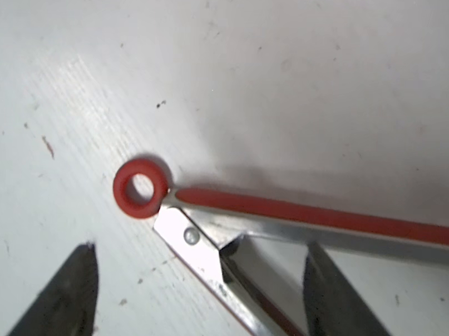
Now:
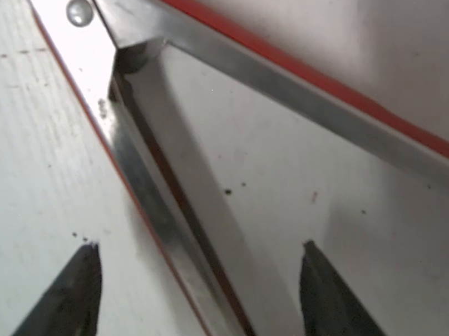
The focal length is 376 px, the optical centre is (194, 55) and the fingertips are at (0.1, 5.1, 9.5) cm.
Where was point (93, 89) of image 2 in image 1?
[213, 280]
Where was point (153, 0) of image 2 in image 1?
[230, 213]
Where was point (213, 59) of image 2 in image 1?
[276, 236]
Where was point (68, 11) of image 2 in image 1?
[184, 237]
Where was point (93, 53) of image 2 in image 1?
[206, 256]
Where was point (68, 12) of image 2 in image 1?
[185, 238]
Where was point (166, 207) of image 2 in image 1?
out of view
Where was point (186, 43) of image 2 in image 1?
[257, 232]
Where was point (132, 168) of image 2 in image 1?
[253, 323]
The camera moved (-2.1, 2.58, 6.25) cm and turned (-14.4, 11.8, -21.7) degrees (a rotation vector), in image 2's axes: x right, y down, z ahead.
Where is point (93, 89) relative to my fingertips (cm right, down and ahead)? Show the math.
Match in image 1: (213, 280)
Lens distortion: small, but non-square pixels can throw off triangulation
Depth ≈ 8.8 cm
Right of the camera = (x - centre x) · depth / focal length = (93 - 194) · 8.8 / 376 = -2.4 cm
Down from the camera = (y - centre y) · depth / focal length = (89 - 55) · 8.8 / 376 = 0.8 cm
From the fingertips = (right, down, depth) - fingertips = (-2.4, 0.8, 8.8) - (0.1, 5.1, 9.5) = (-2.5, -4.3, -0.7) cm
If I closed now, would that point be between the fingertips? no
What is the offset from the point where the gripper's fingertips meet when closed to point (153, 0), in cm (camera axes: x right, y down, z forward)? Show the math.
Match in image 1: (230, 213)
Lens distortion: small, but non-square pixels can throw off triangulation
Depth ≈ 8.7 cm
Right of the camera = (x - centre x) · depth / focal length = (153 - 194) · 8.7 / 376 = -0.9 cm
Down from the camera = (y - centre y) · depth / focal length = (0 - 55) · 8.7 / 376 = -1.3 cm
From the fingertips = (right, down, depth) - fingertips = (-0.9, -1.3, 8.7) - (0.1, 5.1, 9.5) = (-1.0, -6.4, -0.8) cm
If I closed now, would that point be between the fingertips? no
